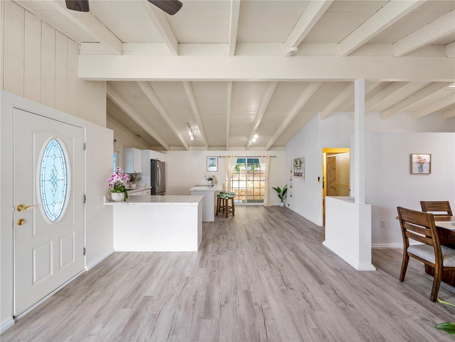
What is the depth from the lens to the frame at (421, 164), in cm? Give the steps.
Opposite edges: (410, 164), (430, 164)
Actual size parallel to the image plane ~ 38.6 cm
Apparent size = 430 - 410 = 20 px
Focal length ~ 180 px
Depth = focal length * actual size / apparent size = 180 * 38.6 / 20 = 347.4 cm
